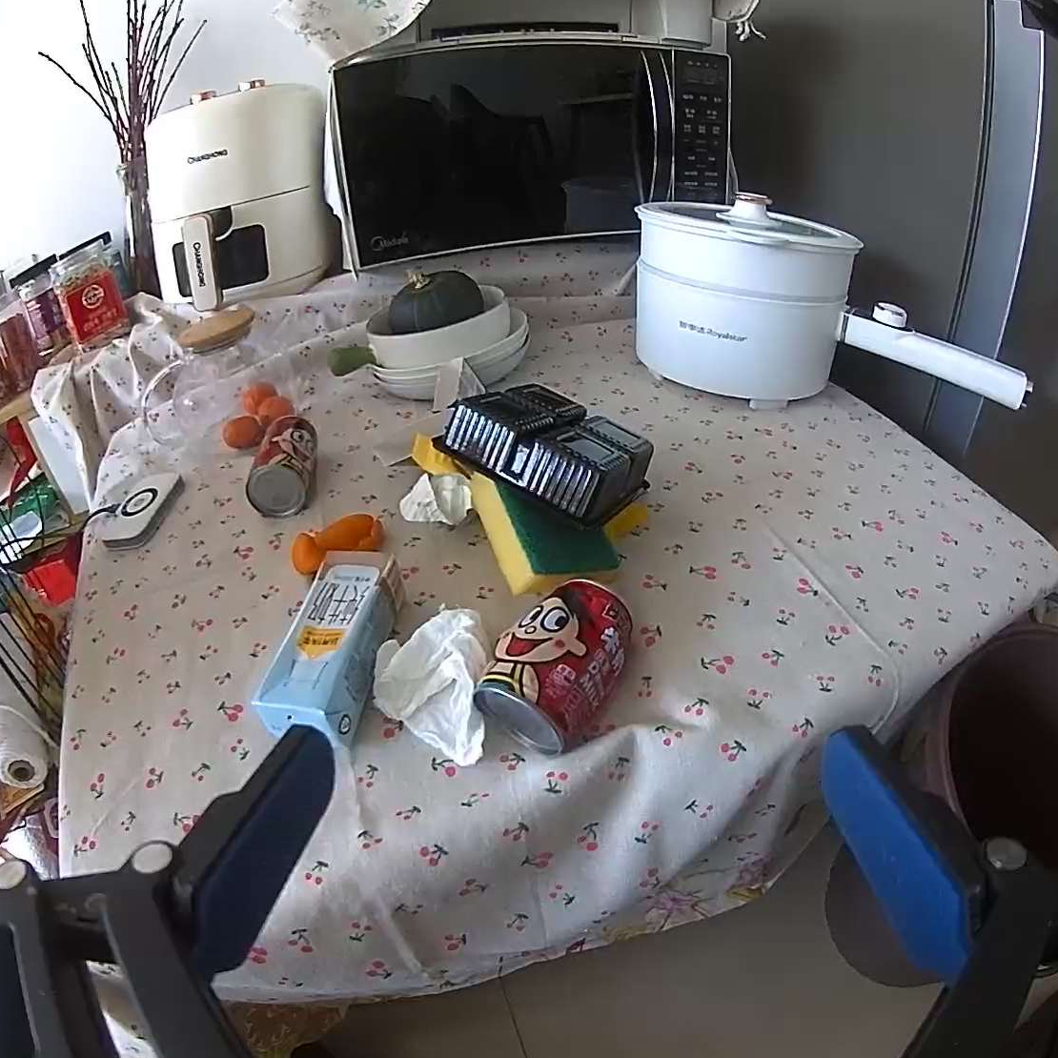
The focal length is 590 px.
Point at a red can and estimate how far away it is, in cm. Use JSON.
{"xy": [556, 665], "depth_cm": 26.9}
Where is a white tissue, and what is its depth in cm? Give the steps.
Pixel: (423, 682)
Edge pixels: (426, 741), (434, 616)
Span in the image = sqrt((434 - 426)^2 + (741 - 616)^2) = 125 px
Real span: about 6.7 cm
Depth = focal length * real span / span in the image = 590 * 6.7 / 125 = 31.6 cm
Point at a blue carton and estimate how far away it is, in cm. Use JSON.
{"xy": [317, 679], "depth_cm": 27.0}
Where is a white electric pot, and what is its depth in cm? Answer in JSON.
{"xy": [742, 291], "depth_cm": 46.4}
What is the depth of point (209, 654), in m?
0.326
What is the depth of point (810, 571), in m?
0.362
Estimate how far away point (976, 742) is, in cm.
44.1
